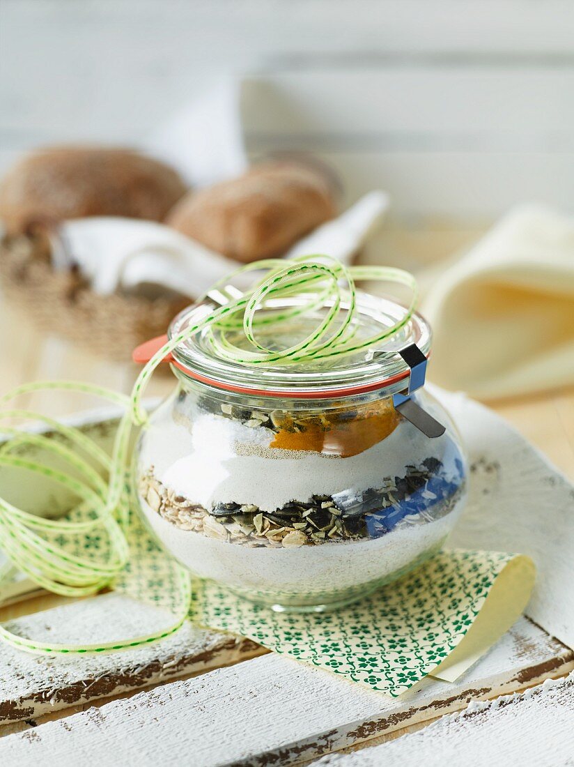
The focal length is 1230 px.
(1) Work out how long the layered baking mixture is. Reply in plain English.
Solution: close to 11.9 centimeters
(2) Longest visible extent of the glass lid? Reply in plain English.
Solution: 9.6 centimeters end to end.
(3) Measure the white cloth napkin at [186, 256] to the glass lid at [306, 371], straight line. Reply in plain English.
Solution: Around 34.2 centimeters.
